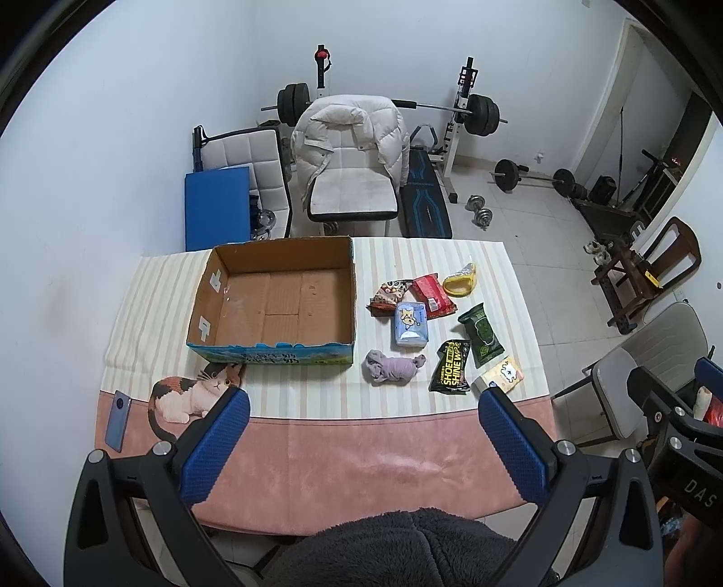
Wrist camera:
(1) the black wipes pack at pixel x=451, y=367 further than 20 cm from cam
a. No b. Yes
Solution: b
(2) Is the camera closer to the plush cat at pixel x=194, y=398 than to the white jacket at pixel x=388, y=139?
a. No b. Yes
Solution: b
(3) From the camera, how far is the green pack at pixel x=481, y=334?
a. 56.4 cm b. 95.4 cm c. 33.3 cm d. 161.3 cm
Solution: a
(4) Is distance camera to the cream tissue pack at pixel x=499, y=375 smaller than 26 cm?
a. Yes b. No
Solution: b
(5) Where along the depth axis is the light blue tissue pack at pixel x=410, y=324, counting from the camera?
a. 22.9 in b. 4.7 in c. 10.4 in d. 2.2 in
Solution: a
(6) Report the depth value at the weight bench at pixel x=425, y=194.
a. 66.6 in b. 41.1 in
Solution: a
